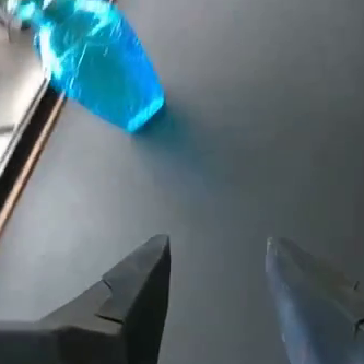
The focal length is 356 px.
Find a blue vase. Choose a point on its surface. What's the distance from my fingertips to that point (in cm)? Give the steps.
Where the fingertips would meet: at (223, 254), depth ~ 11.0 cm
Blue vase: at (100, 58), depth ~ 25.9 cm
Forward = object depth - fingertip depth = 25.9 - 11.0 = 14.9 cm
Right of the fingertips ~ -7.6 cm
Down from the fingertips ~ -11.7 cm
Distance = sqrt(forward**2 + right**2 + down**2) = sqrt(14.9**2 + (-7.6)**2 + (-11.7)**2) = 20.4 cm
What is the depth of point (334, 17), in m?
0.27
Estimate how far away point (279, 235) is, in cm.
20.4
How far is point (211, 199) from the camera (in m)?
0.24
